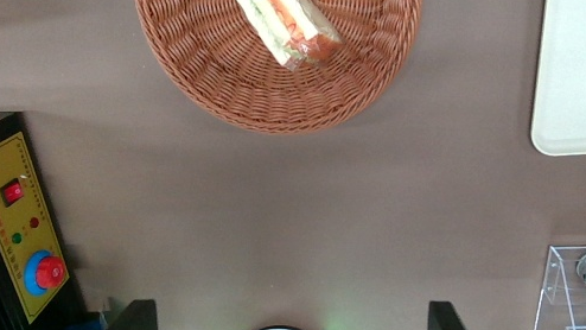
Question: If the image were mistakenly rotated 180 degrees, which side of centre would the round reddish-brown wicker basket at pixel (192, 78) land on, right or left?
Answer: right

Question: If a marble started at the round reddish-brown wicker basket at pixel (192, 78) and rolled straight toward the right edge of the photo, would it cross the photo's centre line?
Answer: yes

